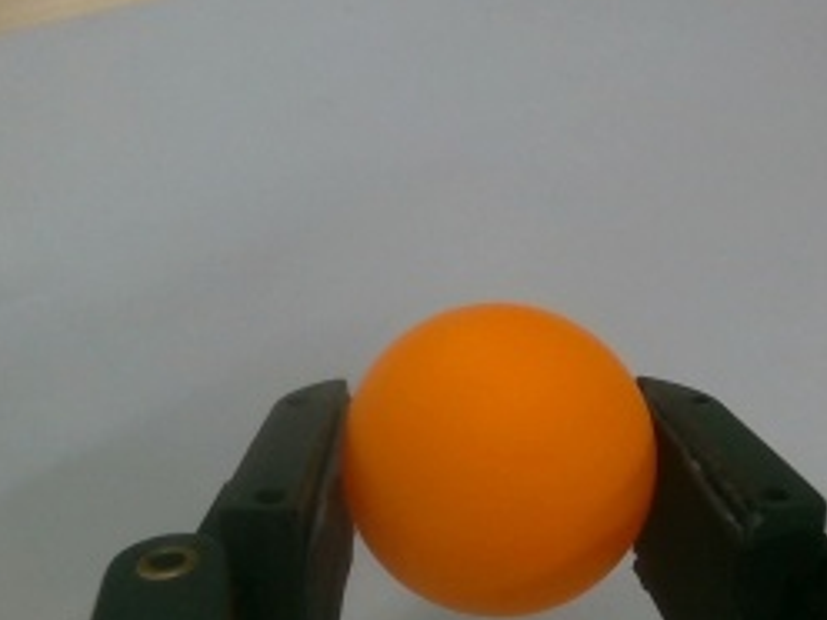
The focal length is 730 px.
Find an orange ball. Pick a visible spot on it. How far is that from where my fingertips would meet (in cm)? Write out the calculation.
Where the fingertips would meet: pixel (482, 441), depth ≈ 11.4 cm
Orange ball: pixel (501, 435), depth ≈ 7.3 cm
Forward = object depth − fingertip depth = 7.3 − 11.4 = -4.1 cm
Right of the fingertips ≈ -0.1 cm
Down from the fingertips ≈ -0.3 cm
Total distance = √(forward² + right² + down²) = √((-4.1)² + (-0.1)² + (-0.3)²) = 4.1 cm
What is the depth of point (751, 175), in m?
0.258
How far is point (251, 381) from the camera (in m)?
0.190
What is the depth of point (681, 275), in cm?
22.9
